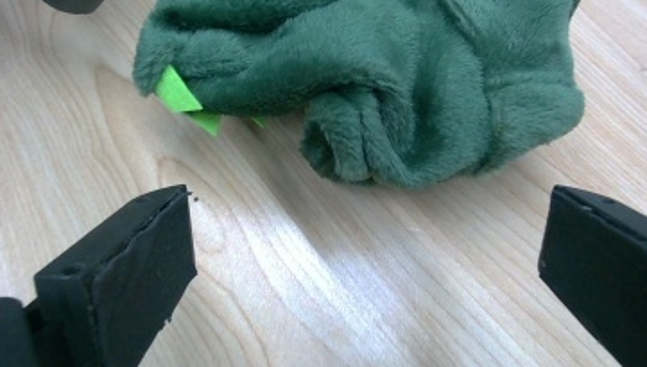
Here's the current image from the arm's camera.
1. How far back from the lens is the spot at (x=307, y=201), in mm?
Roughly 145 mm from the viewpoint.
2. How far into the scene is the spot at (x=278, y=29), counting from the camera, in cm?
About 11.9 cm.
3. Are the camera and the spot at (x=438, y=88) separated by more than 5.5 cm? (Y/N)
Y
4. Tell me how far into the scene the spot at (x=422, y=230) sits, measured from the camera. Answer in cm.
About 14.3 cm from the camera.
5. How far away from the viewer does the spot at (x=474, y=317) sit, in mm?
Approximately 131 mm.
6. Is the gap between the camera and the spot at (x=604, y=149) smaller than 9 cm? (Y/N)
N
